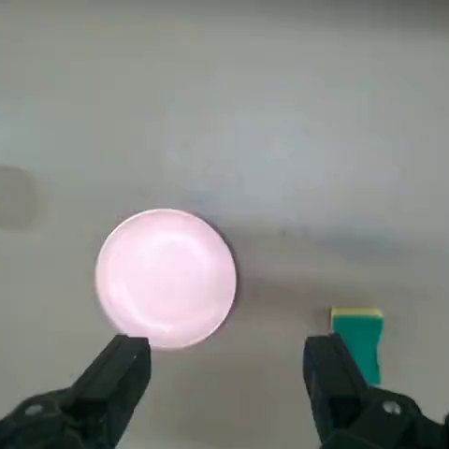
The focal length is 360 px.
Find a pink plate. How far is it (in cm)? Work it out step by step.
Position in the image: (166, 267)
Edges: (102, 246), (229, 309)
Size in the image = √((229 − 102)² + (309 − 246)²) = 142 px
True size ≈ 19.9 cm
Depth = focal length × true size / size in the image = 360 × 19.9 / 142 = 50.5 cm
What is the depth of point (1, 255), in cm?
54.2
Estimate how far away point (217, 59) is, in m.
0.490
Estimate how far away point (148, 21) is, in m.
0.492
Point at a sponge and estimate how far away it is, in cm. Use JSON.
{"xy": [358, 326], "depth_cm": 48.6}
